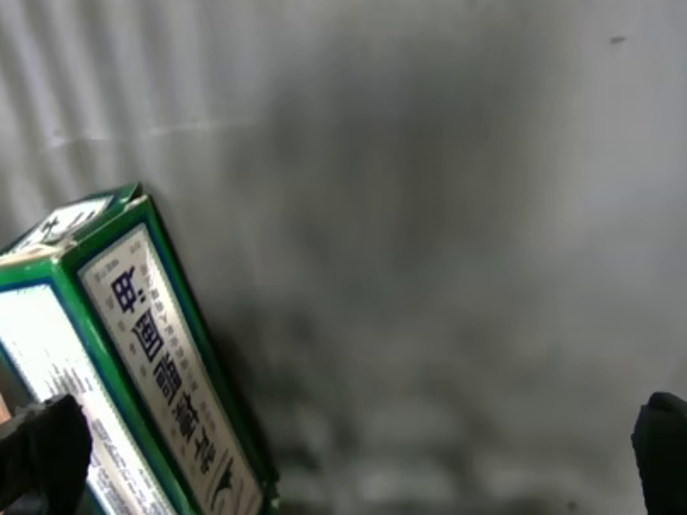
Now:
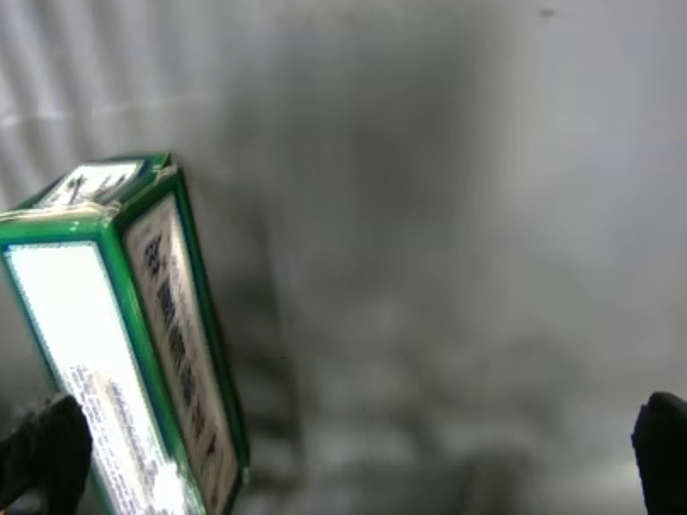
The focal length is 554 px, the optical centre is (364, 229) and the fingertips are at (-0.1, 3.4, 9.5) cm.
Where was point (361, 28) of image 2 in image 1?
[413, 52]
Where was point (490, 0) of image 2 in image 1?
[554, 26]
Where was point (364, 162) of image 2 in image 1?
[406, 188]
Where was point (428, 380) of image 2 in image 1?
[469, 418]
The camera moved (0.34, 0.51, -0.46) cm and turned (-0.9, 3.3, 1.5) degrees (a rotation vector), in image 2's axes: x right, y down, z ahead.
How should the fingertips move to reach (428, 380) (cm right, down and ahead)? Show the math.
Same point in image 1: (469, 418)
Lens distortion: small
With the camera's turn undone = (469, 418) rotated by (0.9, -3.3, -1.5) degrees = (441, 404)
Shift in y = 404 - 380 = 24 px
Pixels from centre = 404 - 229 = 175 px
Depth = (focal length * move down - pixels from centre * move ahead) / shift = (554 * 0.51 - 175 * (-0.46)) / 24 = (282.54 - (-80.5)) / 24 = 363.04 / 24 = 15.1 cm
Right of the camera = (x - centre x) * depth / focal length = (428 - 364) * 15.1 / 554 = 1.7 cm
Down from the camera = (y - centre y) * depth / focal length = (380 - 229) * 15.1 / 554 = 4.1 cm
Offset = (right, down, depth) - fingertips = (1.7, 4.1, 15.1) - (-0.1, 3.4, 9.5) = (1.8, 0.7, 5.6) cm
If I closed now, would that point be between the fingertips? no
